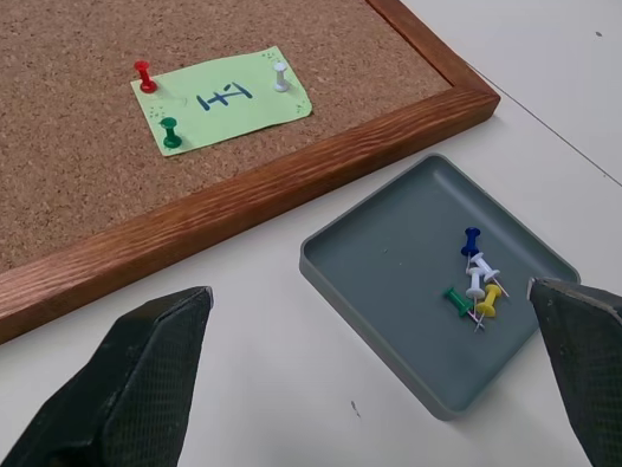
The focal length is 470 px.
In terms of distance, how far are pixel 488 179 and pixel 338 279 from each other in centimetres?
10.1

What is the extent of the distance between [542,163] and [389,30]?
11.4cm

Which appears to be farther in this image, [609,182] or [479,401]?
[609,182]

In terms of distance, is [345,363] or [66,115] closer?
[345,363]

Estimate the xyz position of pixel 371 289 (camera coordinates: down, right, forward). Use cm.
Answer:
(2.3, 2.5, 19.3)

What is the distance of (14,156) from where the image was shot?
0.645ft

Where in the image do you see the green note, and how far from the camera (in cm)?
(224,101), 22.4 cm

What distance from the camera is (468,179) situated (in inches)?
8.68

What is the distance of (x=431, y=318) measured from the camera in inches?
7.45

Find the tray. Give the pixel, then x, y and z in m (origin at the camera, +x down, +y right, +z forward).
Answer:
(428, 277), at (0.019, 0.051, 0.199)

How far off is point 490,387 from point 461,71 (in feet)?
0.554

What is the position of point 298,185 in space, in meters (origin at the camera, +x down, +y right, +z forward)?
(-0.020, -0.005, 0.201)

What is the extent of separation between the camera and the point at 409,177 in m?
0.219

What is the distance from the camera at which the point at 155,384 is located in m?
0.070

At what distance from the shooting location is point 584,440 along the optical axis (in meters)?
0.079

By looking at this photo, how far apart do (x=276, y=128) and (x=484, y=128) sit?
0.116m

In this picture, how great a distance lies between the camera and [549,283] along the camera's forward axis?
0.094 metres

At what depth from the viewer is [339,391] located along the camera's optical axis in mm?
172

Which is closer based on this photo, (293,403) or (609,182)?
(293,403)
